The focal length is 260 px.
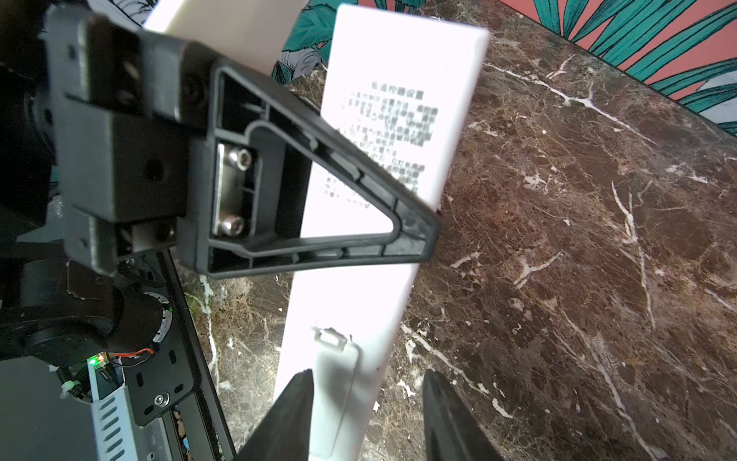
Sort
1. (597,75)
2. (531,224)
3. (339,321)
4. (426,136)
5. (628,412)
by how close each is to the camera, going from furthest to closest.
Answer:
(597,75)
(531,224)
(628,412)
(339,321)
(426,136)

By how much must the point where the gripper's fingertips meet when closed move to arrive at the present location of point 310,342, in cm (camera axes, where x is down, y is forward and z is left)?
(-1.0, 1.4, 2.2)

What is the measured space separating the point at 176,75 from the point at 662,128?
0.552 meters

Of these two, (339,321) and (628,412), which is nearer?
(339,321)

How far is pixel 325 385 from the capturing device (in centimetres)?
10.8

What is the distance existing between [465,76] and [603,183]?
38.2cm

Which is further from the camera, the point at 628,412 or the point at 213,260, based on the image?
the point at 628,412

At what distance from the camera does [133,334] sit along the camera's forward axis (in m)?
0.278

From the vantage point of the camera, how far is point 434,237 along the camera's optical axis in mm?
83

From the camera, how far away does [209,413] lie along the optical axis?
287 mm

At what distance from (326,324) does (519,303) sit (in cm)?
27.0

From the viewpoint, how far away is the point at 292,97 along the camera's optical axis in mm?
84

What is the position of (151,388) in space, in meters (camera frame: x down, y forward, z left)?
(0.158, 0.291, 0.242)

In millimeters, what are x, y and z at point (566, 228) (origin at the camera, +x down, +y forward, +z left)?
(-12, 318, -248)

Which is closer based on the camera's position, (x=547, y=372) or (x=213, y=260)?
(x=213, y=260)

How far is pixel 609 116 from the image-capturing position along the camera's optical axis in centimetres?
37.3

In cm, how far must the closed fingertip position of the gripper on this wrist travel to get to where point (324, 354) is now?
2.1

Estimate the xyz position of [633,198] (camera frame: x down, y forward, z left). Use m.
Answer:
(-0.048, 0.324, -0.336)

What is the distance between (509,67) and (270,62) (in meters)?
0.469

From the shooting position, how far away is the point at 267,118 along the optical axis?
0.251ft

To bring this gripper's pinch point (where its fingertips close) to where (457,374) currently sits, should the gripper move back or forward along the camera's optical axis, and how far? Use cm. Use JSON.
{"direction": "forward", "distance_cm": 17.9}

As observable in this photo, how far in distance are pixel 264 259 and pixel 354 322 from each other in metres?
0.041

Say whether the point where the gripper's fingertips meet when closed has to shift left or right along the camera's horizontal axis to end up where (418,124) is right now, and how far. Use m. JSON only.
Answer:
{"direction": "right", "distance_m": 0.018}

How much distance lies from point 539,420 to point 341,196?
0.977ft

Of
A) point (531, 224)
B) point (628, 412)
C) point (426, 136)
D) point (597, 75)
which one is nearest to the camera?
point (426, 136)

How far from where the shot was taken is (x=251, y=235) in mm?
92

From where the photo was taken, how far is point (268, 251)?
0.290ft
